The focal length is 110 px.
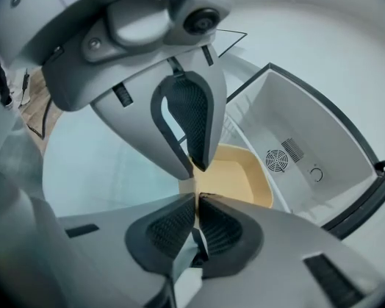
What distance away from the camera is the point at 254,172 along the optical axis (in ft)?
0.715

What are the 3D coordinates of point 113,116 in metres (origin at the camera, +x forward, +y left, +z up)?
(0.062, 0.054, 0.024)

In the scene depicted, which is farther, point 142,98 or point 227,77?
point 227,77

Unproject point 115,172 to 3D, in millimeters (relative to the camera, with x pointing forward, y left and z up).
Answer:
(251, 195, -53)

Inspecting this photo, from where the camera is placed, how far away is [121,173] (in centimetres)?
26.2

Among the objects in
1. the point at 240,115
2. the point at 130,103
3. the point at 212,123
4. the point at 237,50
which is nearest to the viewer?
the point at 130,103

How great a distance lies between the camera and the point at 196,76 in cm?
8.4

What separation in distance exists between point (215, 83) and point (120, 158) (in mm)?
297

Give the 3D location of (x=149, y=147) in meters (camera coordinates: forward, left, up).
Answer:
(0.091, 0.036, 0.004)

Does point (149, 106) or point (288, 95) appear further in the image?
point (288, 95)

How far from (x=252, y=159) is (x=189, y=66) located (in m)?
0.215

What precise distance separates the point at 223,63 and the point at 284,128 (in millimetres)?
1363

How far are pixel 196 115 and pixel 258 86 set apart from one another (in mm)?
294

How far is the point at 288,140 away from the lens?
323 millimetres

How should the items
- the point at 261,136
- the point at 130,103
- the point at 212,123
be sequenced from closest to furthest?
the point at 130,103 → the point at 212,123 → the point at 261,136

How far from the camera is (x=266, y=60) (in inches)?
24.83

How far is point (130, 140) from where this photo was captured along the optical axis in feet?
0.259

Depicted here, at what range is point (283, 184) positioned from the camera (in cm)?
31.4

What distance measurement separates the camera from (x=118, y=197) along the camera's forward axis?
0.230 meters

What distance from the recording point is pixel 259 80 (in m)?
0.248

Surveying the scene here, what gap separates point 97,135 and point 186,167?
303 mm

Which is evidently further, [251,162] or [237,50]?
[237,50]

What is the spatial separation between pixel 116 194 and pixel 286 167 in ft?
1.679
